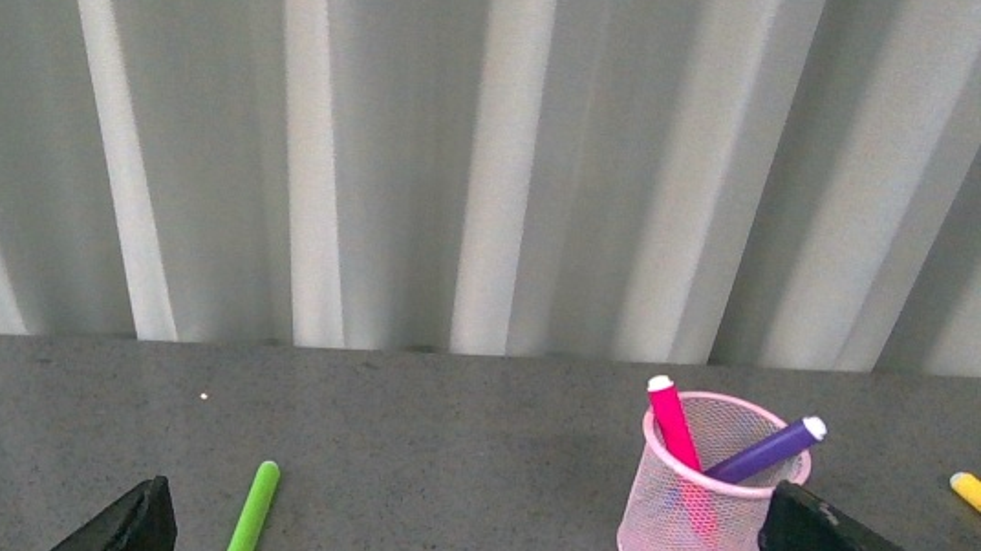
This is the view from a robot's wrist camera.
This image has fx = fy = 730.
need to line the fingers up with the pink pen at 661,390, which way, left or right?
right
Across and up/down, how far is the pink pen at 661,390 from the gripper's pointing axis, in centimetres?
13.6 cm to the right, 14.4 cm down
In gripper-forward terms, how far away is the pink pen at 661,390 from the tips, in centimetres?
around 25.5 cm
